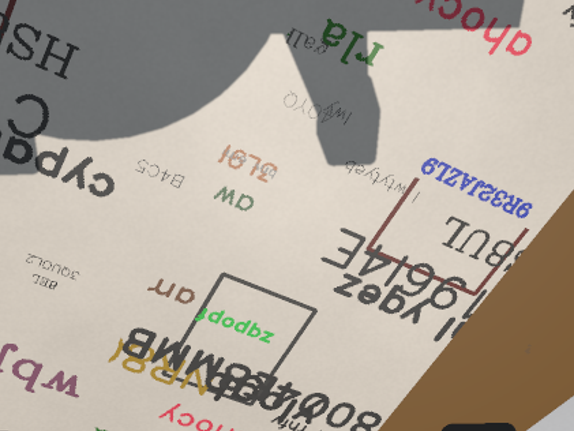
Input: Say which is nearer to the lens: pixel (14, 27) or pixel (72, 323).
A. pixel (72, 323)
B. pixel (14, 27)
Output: B.
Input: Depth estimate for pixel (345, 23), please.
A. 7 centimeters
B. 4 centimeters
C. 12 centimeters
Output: C.
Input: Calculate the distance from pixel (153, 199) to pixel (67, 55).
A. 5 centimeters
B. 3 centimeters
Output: B.
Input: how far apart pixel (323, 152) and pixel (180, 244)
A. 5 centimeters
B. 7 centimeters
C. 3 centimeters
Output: C.
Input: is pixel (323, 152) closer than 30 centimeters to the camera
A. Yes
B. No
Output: A.
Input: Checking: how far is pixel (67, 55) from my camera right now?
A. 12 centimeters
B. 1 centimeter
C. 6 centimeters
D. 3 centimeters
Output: A.
